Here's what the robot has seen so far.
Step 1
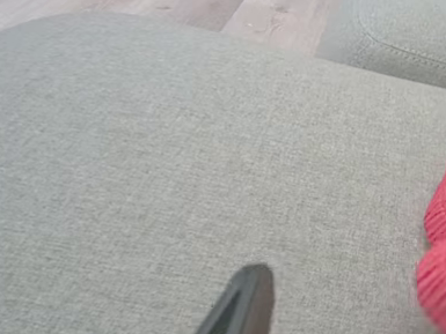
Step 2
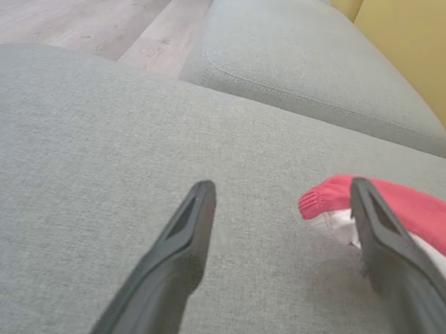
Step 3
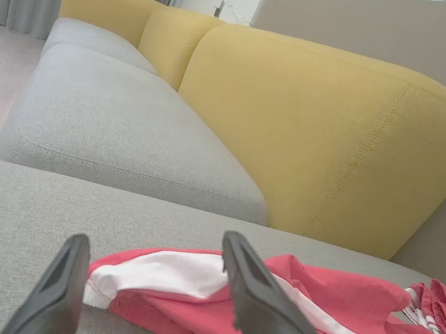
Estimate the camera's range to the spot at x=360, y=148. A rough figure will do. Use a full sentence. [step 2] Relative to the camera, the spot at x=360, y=148 sits at a depth of 401 millimeters.
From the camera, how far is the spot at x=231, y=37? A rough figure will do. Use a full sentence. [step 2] Looking through the camera, the spot at x=231, y=37 is about 692 millimeters away.
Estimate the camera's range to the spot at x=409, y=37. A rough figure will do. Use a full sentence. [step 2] The distance from the camera to the spot at x=409, y=37 is 985 millimeters.
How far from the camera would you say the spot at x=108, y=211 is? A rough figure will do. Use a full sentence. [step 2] The camera sees the spot at x=108, y=211 at a depth of 238 millimeters.
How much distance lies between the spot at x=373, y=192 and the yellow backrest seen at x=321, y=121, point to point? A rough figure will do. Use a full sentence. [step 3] The distance from the spot at x=373, y=192 to the yellow backrest seen at x=321, y=121 is 179 millimeters.
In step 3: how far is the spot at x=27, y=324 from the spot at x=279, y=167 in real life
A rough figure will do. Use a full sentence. The vector from the spot at x=279, y=167 to the spot at x=27, y=324 has a length of 815 millimeters.
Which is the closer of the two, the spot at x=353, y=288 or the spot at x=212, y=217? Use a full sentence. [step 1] Between the spot at x=353, y=288 and the spot at x=212, y=217, the lens is nearest to the spot at x=353, y=288.
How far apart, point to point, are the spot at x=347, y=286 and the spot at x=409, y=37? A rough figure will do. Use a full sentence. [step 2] Measured in 3D, the distance from the spot at x=347, y=286 to the spot at x=409, y=37 is 1028 millimeters.
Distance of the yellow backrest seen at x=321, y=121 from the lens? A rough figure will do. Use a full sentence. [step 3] The yellow backrest seen at x=321, y=121 sits 794 millimeters from the camera.
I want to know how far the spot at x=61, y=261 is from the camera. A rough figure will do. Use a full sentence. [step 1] Along the camera's viewing axis, the spot at x=61, y=261 is 236 millimeters out.
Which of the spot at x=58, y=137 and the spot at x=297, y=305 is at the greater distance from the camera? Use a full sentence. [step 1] Between the spot at x=58, y=137 and the spot at x=297, y=305, the more distant from the lens is the spot at x=58, y=137.
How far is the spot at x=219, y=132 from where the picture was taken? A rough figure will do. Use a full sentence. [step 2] The camera sees the spot at x=219, y=132 at a depth of 344 millimeters.
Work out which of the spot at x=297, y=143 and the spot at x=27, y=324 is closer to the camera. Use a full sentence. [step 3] Looking at the spot at x=297, y=143 and the spot at x=27, y=324, the camera sits closer to the spot at x=27, y=324.
